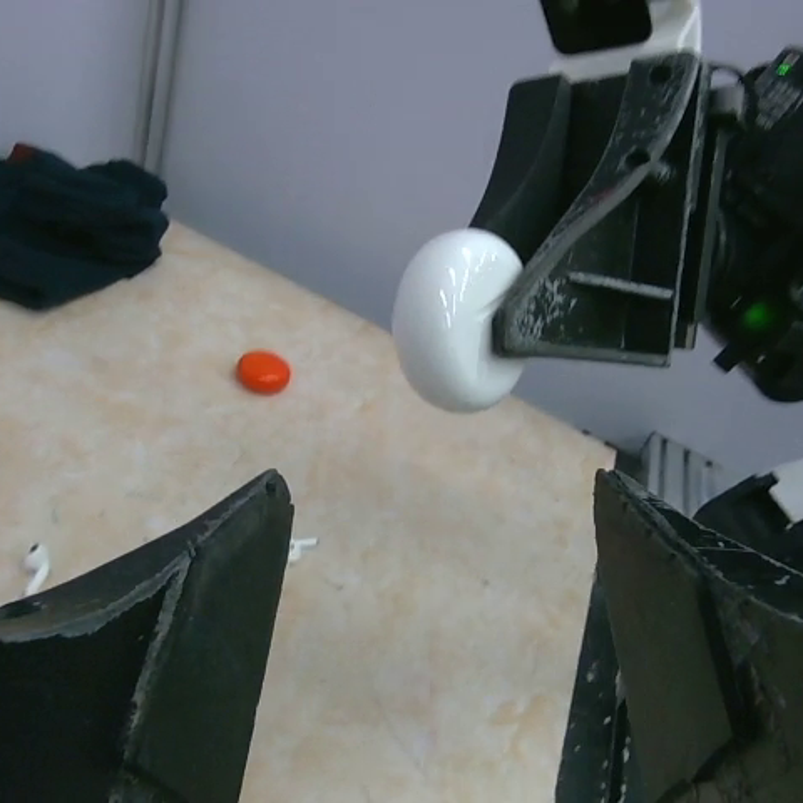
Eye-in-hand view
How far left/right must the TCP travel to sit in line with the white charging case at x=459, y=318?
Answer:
right by 0.4 cm
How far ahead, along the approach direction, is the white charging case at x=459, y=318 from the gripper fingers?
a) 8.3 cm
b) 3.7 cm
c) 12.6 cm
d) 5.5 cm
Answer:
b) 3.7 cm
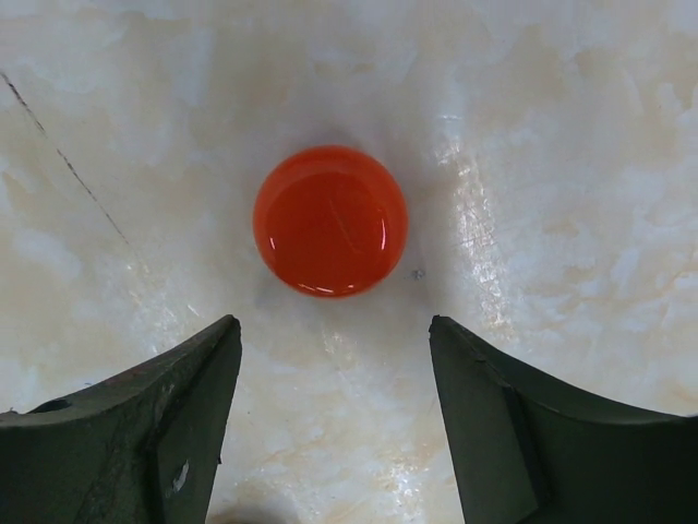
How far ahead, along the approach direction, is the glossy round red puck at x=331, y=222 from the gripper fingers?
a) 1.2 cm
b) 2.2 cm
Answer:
a) 1.2 cm
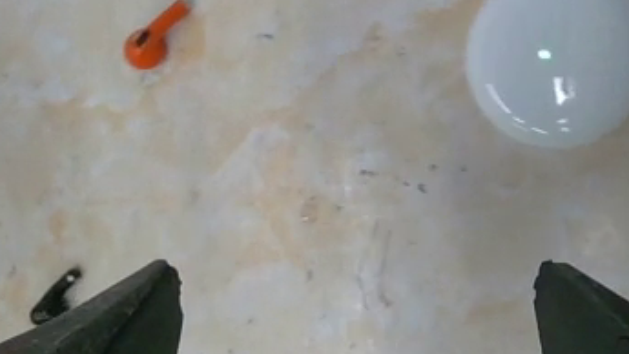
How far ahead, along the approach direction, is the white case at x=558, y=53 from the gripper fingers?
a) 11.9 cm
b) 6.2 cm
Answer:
b) 6.2 cm
